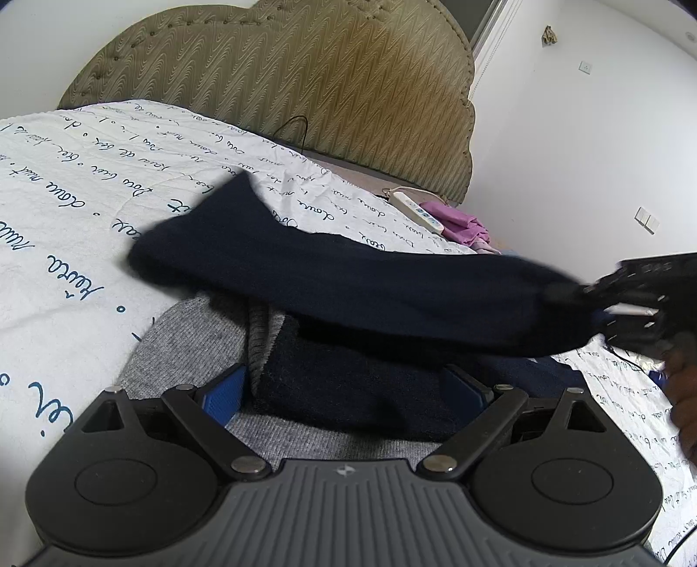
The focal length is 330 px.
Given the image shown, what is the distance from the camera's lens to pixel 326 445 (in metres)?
0.13

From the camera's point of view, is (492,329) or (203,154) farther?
(203,154)

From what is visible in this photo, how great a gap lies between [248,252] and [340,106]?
951mm

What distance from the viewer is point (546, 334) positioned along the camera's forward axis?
0.17 m

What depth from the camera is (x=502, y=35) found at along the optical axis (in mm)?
1221

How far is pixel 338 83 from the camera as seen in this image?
2.870 feet

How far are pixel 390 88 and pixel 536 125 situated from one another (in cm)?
134.0

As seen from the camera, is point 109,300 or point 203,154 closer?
point 109,300

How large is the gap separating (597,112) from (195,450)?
2.45 metres

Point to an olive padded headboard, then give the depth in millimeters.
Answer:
[305, 79], 797 millimeters

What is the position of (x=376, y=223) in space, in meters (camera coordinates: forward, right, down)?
(0.448, 0.044, -0.093)

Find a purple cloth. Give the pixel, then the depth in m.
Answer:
[464, 225], 0.902 m

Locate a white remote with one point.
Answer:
[416,212]

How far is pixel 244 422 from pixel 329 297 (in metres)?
0.08

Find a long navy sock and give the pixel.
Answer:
[349,288]

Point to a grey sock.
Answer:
(192,340)

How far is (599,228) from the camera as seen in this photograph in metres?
1.52

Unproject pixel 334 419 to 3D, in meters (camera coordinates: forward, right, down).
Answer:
(0.134, -0.004, 0.056)

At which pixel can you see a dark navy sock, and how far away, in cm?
[349, 397], 14.9 cm

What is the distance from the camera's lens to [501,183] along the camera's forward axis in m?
1.90

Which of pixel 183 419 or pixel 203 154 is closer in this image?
pixel 183 419

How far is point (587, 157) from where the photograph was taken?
1.51 meters

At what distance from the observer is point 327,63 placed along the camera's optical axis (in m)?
0.80
